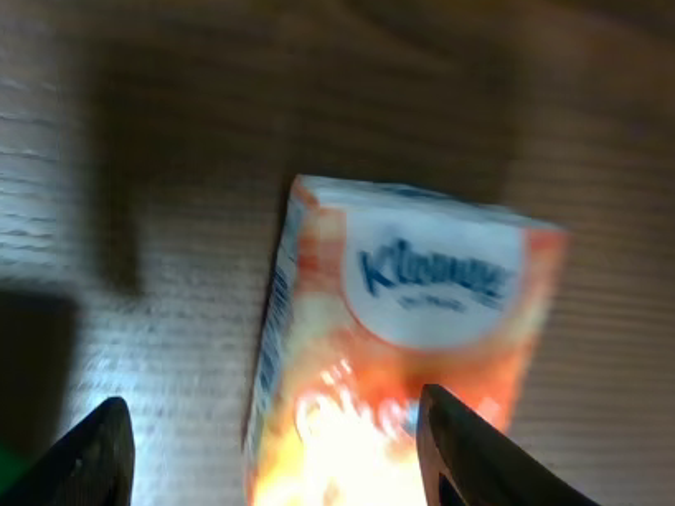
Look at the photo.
What's nearer the camera in this picture, the spot at pixel <614, 93> or the spot at pixel <311, 355>? The spot at pixel <311, 355>
What's nearer the camera in this picture, the spot at pixel <464, 470> or the spot at pixel <142, 231>? The spot at pixel <464, 470>
What's nearer the camera in this picture, the spot at pixel <263, 355> or the spot at pixel <647, 175>? The spot at pixel <263, 355>
Range to the spot at pixel <23, 366>? 107 mm
The spot at pixel <23, 366> from the spot at pixel <311, 355>, distance? 63 mm
